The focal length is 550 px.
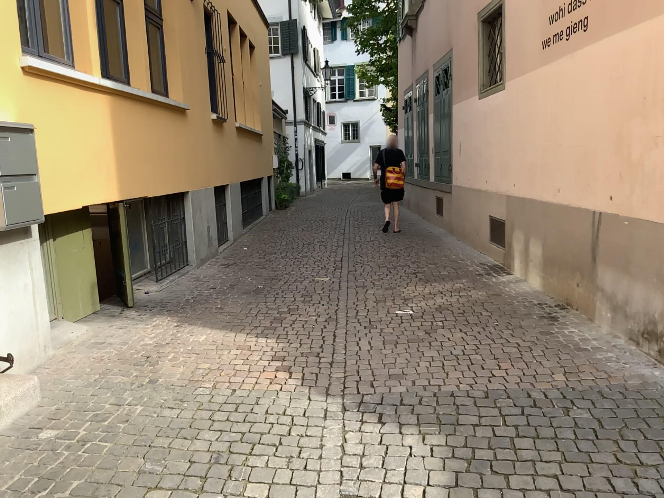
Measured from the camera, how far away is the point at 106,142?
4.70 meters

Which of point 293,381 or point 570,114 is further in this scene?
point 570,114

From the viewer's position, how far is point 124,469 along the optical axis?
2.56 m

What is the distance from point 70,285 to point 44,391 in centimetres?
118

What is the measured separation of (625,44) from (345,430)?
3.24 meters

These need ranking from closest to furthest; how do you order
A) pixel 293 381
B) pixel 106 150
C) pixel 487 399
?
1. pixel 487 399
2. pixel 293 381
3. pixel 106 150

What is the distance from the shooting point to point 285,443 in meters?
2.86

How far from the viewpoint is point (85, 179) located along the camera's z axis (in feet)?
14.8

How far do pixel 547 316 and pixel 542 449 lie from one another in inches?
90.9

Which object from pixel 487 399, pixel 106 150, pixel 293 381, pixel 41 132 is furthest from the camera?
pixel 106 150

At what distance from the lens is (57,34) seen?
3.96 meters

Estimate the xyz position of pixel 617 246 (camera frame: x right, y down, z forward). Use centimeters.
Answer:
(211, -2, 398)

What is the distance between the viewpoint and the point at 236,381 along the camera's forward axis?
3.65 meters

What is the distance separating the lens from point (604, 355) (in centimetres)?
380

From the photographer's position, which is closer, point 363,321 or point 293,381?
point 293,381

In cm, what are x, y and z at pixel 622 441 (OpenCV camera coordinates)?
(147, 95, 272)

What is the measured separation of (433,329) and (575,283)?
132cm

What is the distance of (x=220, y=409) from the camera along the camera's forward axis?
3.22 metres

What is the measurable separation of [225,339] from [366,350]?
3.79 feet

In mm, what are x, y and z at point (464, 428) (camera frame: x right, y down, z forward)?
(741, 960, 2955)

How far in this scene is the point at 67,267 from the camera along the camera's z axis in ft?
14.1

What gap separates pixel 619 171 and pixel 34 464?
13.2 ft

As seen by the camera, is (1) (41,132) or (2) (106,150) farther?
(2) (106,150)
